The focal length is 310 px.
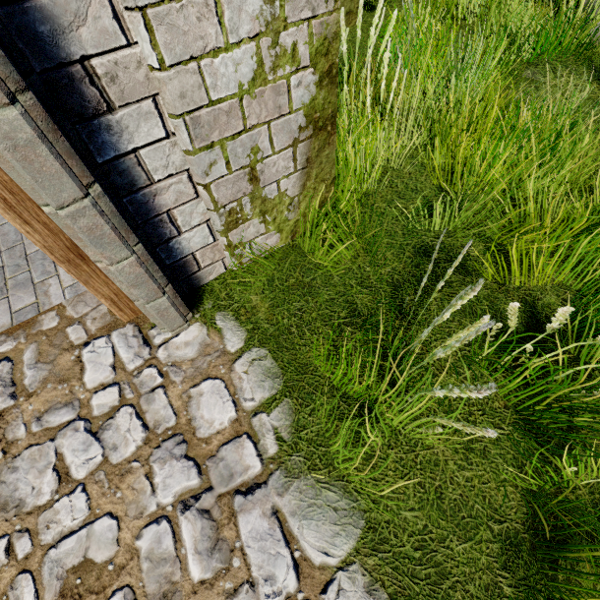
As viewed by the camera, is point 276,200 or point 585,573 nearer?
point 585,573

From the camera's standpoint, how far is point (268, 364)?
6.62ft

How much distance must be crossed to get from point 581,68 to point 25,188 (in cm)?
540

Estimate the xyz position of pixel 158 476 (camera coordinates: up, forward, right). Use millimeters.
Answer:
(-969, 1727, -774)

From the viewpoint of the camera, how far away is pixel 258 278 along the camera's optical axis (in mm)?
2298

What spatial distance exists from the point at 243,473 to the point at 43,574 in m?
1.04

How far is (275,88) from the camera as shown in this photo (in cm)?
161

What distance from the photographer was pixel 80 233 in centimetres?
135

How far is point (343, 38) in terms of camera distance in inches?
105

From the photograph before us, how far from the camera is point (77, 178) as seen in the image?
3.96 ft

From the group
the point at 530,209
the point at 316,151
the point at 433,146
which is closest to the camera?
the point at 316,151

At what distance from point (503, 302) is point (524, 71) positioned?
11.4 ft

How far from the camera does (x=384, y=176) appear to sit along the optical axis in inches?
116

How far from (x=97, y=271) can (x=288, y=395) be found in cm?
136

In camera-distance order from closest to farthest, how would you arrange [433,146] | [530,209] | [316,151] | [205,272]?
[316,151] < [205,272] < [530,209] < [433,146]

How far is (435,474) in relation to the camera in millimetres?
1662

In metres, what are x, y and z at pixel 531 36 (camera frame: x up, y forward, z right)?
(3.27, 3.92, 2.88)

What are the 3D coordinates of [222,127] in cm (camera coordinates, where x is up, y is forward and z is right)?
(87, 160, -39)

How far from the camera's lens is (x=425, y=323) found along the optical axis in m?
2.11

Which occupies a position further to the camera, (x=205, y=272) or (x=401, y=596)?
(x=205, y=272)

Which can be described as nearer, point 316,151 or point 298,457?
point 298,457

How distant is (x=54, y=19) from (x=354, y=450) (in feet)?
6.88

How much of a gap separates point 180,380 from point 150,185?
117cm
